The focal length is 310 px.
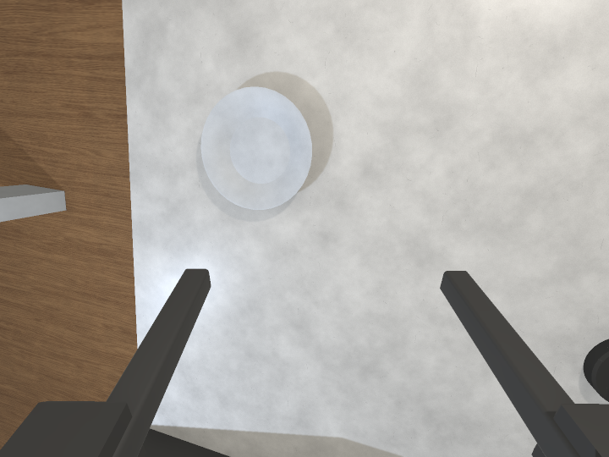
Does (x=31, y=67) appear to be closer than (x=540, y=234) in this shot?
No

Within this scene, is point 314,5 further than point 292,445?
No

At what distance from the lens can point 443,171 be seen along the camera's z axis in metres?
0.386

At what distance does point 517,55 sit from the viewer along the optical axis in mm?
341

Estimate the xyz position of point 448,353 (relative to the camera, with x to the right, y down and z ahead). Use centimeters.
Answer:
(20.5, 17.8, 43.9)

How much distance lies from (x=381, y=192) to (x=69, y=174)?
4.854 feet

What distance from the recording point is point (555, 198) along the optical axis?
36.3cm

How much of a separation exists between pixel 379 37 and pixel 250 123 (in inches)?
7.64

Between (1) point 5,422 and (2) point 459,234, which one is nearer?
(2) point 459,234

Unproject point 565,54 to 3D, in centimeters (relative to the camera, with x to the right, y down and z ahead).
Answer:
(28.0, -18.7, 33.1)

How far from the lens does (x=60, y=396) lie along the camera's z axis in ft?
5.648

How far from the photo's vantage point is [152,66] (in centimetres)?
45.0

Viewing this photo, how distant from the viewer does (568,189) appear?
35.8cm

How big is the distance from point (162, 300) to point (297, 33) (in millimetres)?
474

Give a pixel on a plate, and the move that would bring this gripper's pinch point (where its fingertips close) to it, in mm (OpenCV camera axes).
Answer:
[256, 148], offset (-77, -134, 306)

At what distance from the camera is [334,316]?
47.0 cm

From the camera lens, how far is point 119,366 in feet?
5.074

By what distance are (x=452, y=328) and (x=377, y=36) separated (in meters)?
0.393
